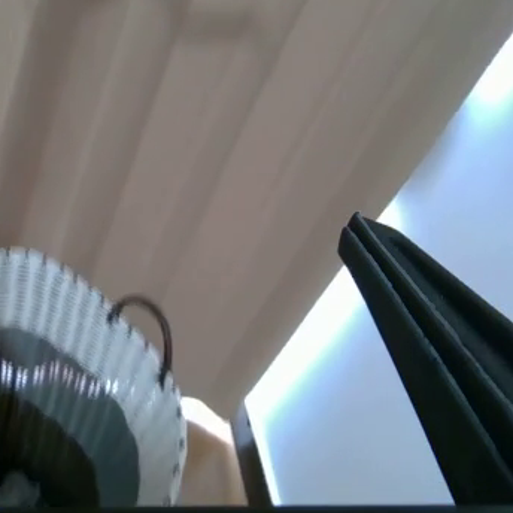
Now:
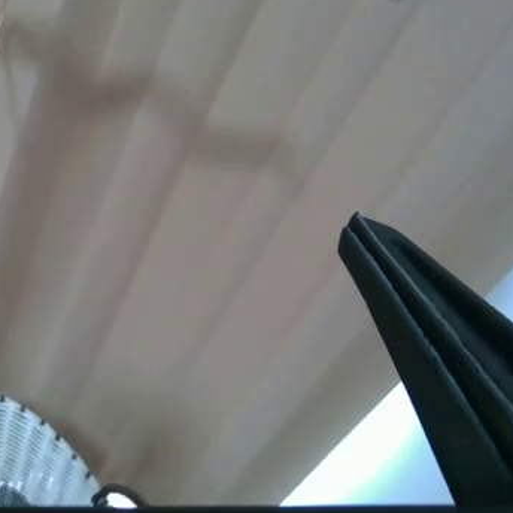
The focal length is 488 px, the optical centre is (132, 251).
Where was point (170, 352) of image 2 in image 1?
[169, 235]
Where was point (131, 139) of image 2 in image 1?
[127, 22]
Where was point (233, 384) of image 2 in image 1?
[226, 267]
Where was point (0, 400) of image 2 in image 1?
[25, 254]
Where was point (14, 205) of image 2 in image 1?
[30, 88]
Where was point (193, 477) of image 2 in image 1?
[195, 368]
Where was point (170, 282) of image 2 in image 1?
[166, 161]
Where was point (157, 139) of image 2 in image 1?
[148, 21]
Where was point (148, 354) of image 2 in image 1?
[149, 236]
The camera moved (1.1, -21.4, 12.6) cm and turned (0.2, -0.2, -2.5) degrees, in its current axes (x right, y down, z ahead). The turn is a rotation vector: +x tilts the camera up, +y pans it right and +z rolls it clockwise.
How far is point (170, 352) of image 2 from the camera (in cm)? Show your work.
Same point in image 1: (169, 235)
Lens distortion: small
Without the rotation = (169, 235) rotated by (-0.2, 0.2, 2.5) degrees = (171, 238)
Disparity in y = 238 − 352 = -114 px
Pixels from centre = 238 − 251 = -13 px
Depth = (focal length × move down − pixels from centre × move ahead) ÷ disparity = (488 × (-21.4) − (-13) × 12.6) ÷ (-114) = (-10443.2 − (-163.8)) ÷ (-114) = -10279.4 ÷ (-114) = 90.2 cm
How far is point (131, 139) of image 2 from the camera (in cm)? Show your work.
Same point in image 1: (127, 22)
Lens distortion: small
Without the rotation = (127, 22) rotated by (-0.2, 0.2, 2.5) degrees = (139, 24)
Disparity in y = 24 − 139 = -115 px
Pixels from centre = 24 − 251 = -227 px
Depth = (focal length × move down − pixels from centre × move ahead) ÷ disparity = (488 × (-21.4) − (-227) × 12.6) ÷ (-115) = (-10443.2 − (-2860.2)) ÷ (-115) = -7583 ÷ (-115) = 65.9 cm
